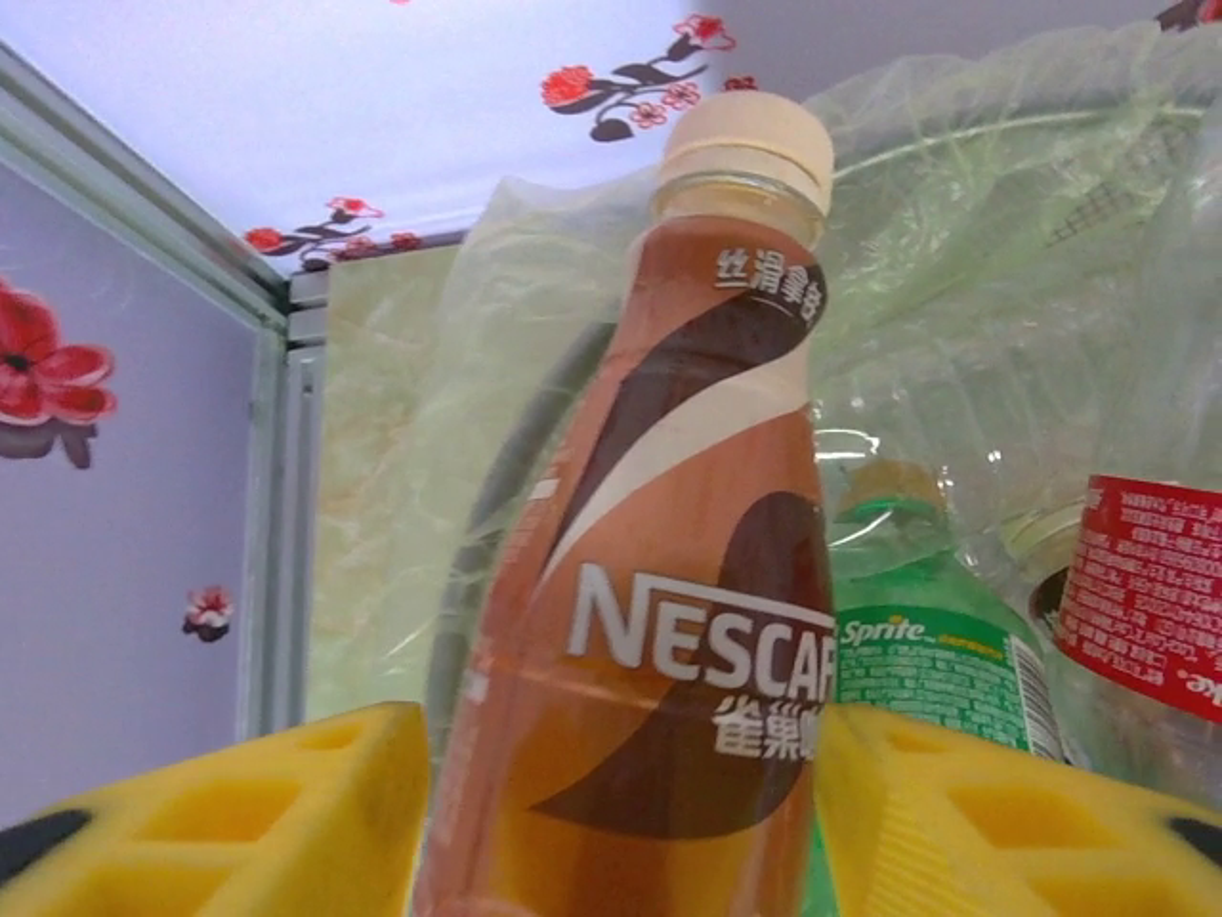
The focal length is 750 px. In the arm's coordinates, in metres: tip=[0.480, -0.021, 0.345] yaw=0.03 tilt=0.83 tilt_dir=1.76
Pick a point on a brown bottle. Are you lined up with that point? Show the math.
Brown bottle: pixel (659, 631)
Going straight down, the gripper lands at: (619, 692)
Error right in the image ≈ 0.006 m
Error up in the image ≈ 0.007 m
Image right, in the arm's axes = (cos(yaw), sin(yaw)) = (cos(0.03), sin(0.03)) = (1.000, 0.030)
Image up, in the arm's axes = (-sin(yaw), cos(yaw)) = (-0.030, 1.000)
Move = error right * image right + error up * image up = 0.006 * (1.000, 0.030) + 0.007 * (-0.030, 1.000) = (0.006, 0.007) m
New position = tip + move = (0.480, -0.021) + (0.006, 0.007) = (0.486, -0.014) m
Distance to move = sqrt(0.006^2 + 0.007^2) = 0.009 m
Lined up (within 0.02 m)? 0.009 < 0.02, so yes
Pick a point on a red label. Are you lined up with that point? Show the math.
Red label: pixel (1146, 593)
Going straight down, the gripper lands at: (619, 692)
Error right in the image ≈ 0.076 m
Error up in the image ≈ 0.015 m
Image right, in the arm's axes = (cos(yaw), sin(yaw)) = (cos(0.03), sin(0.03)) = (1.000, 0.030)
Image up, in the arm's axes = (-sin(yaw), cos(yaw)) = (-0.030, 1.000)
Move = error right * image right + error up * image up = 0.076 * (1.000, 0.030) + 0.015 * (-0.030, 1.000) = (0.076, 0.017) m
New position = tip + move = (0.480, -0.021) + (0.076, 0.017) = (0.556, -0.004) m
Distance to move = sqrt(0.076^2 + 0.017^2) = 0.078 m
Lined up (within 0.02 m)? 0.078 >= 0.02, so no
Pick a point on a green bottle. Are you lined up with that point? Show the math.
Green bottle: pixel (936, 660)
Going straight down, the gripper lands at: (619, 692)
Error right in the image ≈ 0.053 m
Error up in the image ≈ 0.007 m
Image right, in the arm's axes = (cos(yaw), sin(yaw)) = (cos(0.03), sin(0.03)) = (1.000, 0.030)
Image up, in the arm's axes = (-sin(yaw), cos(yaw)) = (-0.030, 1.000)
Move = error right * image right + error up * image up = 0.053 * (1.000, 0.030) + 0.007 * (-0.030, 1.000) = (0.053, 0.009) m
New position = tip + move = (0.480, -0.021) + (0.053, 0.009) = (0.533, -0.012) m
Distance to move = sqrt(0.053^2 + 0.009^2) = 0.054 m
Lined up (within 0.02 m)? 0.054 >= 0.02, so no
